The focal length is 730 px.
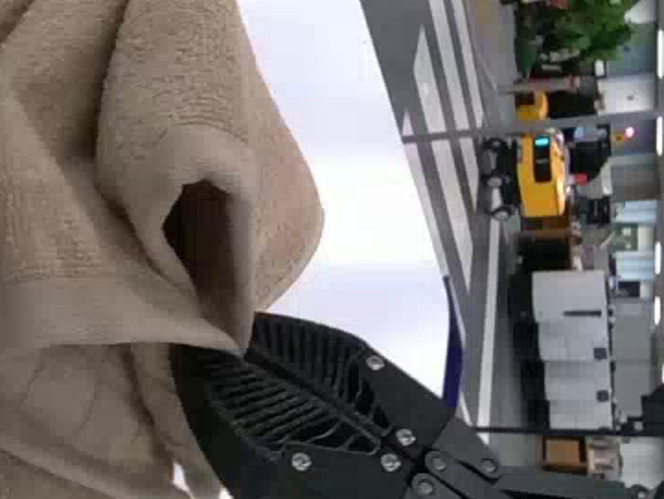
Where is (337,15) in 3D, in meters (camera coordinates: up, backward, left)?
(0.180, -0.555, -0.004)

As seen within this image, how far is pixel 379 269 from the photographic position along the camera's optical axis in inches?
25.17

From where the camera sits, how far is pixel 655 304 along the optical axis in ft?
32.149

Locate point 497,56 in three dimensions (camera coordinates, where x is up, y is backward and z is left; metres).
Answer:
(2.167, -8.283, -1.828)

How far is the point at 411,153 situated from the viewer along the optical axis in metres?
4.504

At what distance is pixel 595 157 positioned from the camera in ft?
27.755

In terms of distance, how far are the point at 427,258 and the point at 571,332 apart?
27.533 feet

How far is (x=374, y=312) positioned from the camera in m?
0.624

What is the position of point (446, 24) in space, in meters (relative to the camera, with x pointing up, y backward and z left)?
(1.779, -5.799, -0.889)

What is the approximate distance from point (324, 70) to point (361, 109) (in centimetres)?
8.7

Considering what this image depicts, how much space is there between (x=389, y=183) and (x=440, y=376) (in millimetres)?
265

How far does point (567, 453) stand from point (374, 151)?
9655 mm

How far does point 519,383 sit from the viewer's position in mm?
9340

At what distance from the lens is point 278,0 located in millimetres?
457

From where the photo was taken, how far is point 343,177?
0.560 m

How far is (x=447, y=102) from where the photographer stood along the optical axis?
562.6 cm

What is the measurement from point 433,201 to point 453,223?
74.5 cm
